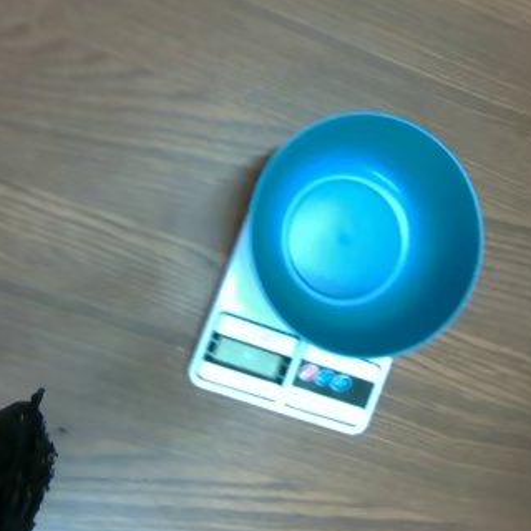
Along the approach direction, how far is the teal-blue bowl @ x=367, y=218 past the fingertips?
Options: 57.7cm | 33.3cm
33.3cm
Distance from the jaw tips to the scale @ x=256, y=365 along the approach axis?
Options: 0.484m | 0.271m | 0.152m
0.271m
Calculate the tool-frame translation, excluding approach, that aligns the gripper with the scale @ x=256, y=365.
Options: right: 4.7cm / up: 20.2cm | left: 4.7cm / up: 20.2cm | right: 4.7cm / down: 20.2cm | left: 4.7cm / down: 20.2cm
left: 4.7cm / down: 20.2cm
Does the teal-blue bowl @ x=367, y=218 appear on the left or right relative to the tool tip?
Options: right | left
right
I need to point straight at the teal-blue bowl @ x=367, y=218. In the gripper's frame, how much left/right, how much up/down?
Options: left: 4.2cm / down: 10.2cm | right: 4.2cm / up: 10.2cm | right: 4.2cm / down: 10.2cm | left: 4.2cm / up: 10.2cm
right: 4.2cm / down: 10.2cm
